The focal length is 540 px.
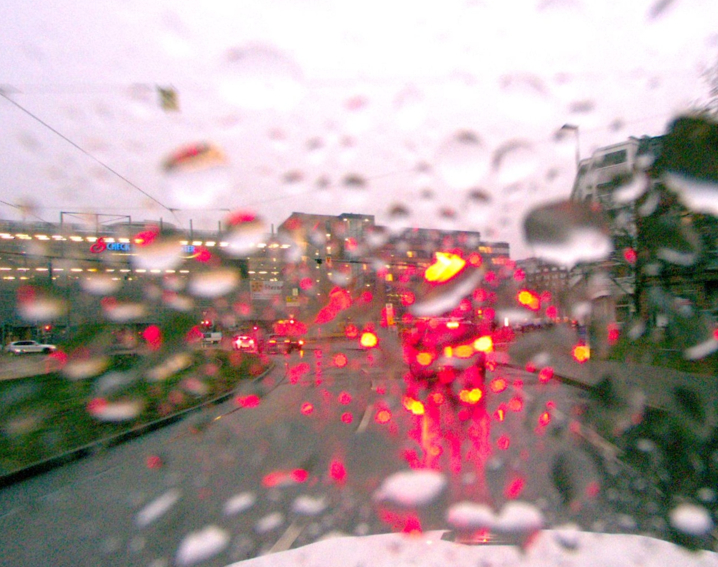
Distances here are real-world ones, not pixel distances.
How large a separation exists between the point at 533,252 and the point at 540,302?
2622 millimetres

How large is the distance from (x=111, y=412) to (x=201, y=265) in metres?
27.8

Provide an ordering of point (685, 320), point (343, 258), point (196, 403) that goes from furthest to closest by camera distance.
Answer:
point (343, 258) > point (685, 320) > point (196, 403)

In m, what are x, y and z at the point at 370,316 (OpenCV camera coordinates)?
(1.45, 2.91, 48.06)

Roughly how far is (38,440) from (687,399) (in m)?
10.1

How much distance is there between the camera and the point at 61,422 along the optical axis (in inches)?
394

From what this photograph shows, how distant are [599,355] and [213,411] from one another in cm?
1497

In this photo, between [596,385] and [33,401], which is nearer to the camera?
[596,385]

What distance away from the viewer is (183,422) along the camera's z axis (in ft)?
33.1

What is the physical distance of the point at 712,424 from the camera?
6682mm

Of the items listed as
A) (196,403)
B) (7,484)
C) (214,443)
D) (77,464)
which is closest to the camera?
(7,484)

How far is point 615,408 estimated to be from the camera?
30.1ft

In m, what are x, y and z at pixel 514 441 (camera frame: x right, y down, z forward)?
(2.15, 2.13, 6.98)

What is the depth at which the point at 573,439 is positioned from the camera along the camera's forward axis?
6881 millimetres

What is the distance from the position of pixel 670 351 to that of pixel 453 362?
1116 cm

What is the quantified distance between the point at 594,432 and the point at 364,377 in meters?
40.9

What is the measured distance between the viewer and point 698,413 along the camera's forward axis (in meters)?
7.50

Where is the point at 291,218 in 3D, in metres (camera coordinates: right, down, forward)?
(-3.37, -3.49, 32.15)

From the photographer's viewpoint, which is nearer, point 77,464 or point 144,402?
point 77,464

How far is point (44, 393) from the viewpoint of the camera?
16563 millimetres

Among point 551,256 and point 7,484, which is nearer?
point 7,484

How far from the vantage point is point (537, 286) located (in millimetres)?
26804

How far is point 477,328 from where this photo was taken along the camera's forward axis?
1310cm
